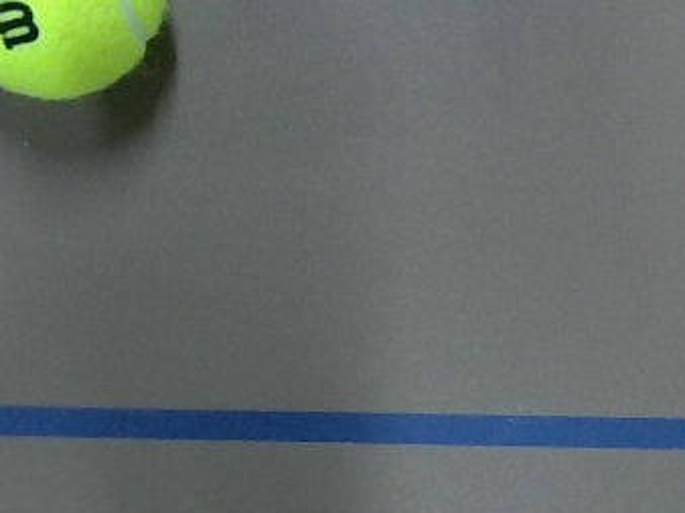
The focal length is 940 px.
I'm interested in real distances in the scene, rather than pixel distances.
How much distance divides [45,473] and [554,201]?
0.640 feet

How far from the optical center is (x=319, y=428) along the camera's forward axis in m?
0.319

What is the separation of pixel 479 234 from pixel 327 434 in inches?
3.32

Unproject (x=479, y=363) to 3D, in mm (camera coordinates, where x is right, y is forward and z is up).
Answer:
(46, 316, -36)

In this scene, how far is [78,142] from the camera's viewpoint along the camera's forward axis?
0.317 m

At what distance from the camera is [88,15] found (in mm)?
260

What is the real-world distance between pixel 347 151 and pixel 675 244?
4.45 inches

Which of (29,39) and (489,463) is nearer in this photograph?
(29,39)

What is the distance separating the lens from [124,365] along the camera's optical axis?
1.049 ft

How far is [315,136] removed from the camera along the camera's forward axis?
1.032 ft

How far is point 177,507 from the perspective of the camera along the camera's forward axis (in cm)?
32.1

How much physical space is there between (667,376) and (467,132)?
104 mm

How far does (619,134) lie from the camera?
311 millimetres

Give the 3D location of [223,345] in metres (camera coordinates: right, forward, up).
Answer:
(-0.040, 0.318, -0.030)

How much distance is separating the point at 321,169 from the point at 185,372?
83 millimetres

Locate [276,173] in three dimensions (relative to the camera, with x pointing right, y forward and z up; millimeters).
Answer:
(-22, 315, 28)

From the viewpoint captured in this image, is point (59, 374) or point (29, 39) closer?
point (29, 39)

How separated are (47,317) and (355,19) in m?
0.146

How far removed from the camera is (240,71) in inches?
12.38

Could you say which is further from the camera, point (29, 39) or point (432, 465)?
point (432, 465)

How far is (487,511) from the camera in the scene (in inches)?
12.50
